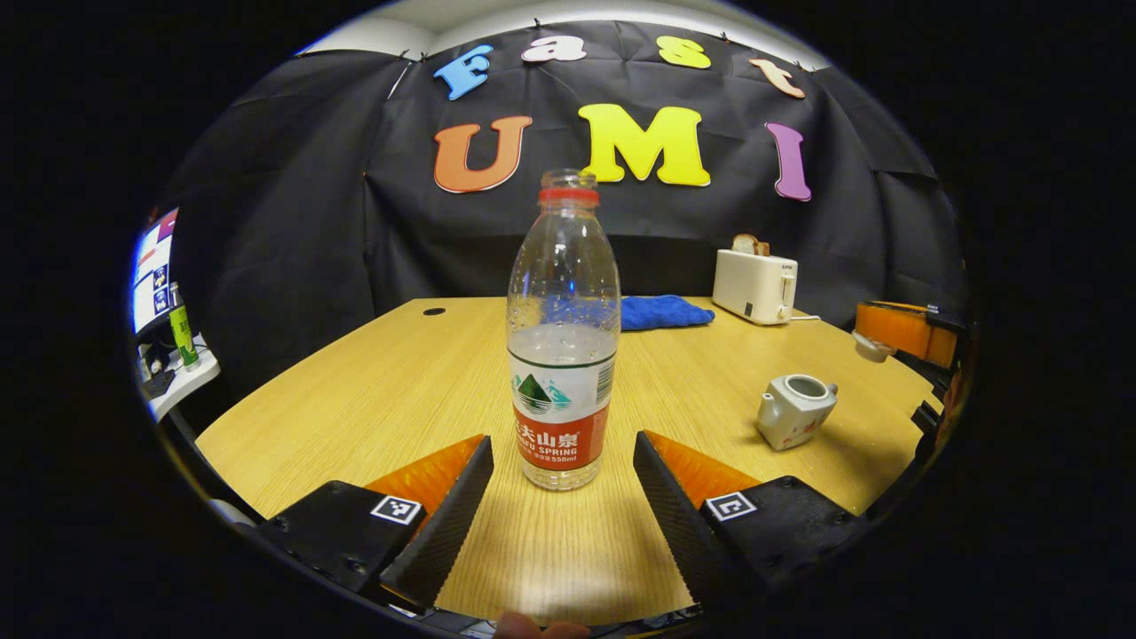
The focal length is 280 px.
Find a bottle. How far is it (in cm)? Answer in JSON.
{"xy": [562, 304], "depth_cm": 12.3}
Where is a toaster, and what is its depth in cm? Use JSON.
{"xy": [755, 278], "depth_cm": 46.3}
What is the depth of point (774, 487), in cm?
6.4
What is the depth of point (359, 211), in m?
0.629
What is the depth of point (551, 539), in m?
0.127
